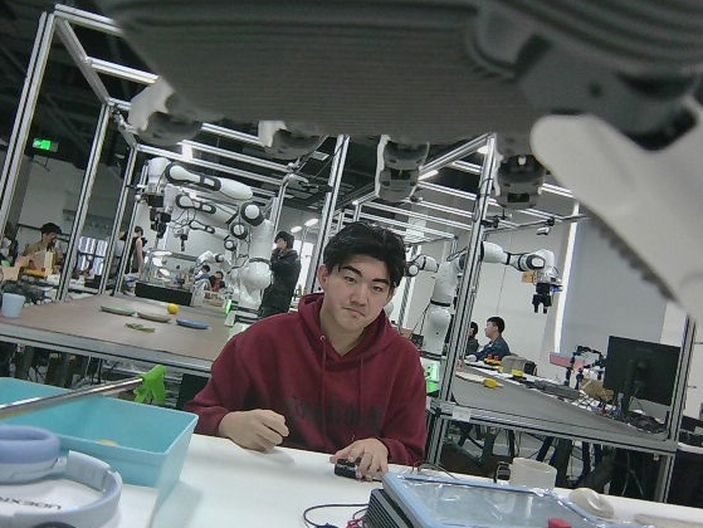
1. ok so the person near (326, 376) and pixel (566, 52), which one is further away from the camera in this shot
The person near (326, 376).
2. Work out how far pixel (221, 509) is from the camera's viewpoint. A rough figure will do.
32 inches.
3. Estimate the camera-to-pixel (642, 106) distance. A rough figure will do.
3 inches.
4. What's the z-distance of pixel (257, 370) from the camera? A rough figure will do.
48 inches.
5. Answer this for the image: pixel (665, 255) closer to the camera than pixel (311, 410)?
Yes.
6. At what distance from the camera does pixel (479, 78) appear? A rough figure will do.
3 inches.
